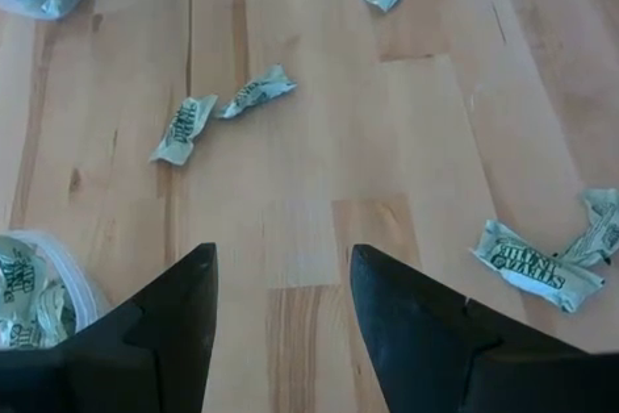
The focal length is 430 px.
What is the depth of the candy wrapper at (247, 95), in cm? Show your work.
True size ≈ 4.8 cm
Edge pixels: (222, 108), (285, 76)
Size in pixels = √((285 − 222)² + (108 − 76)²) = 71 px
Depth = focal length × true size ÷ size in pixels = 430 × 4.8 ÷ 71 = 29.1 cm
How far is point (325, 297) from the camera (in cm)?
23.1
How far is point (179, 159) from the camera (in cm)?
27.3
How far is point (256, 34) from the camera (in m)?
0.312
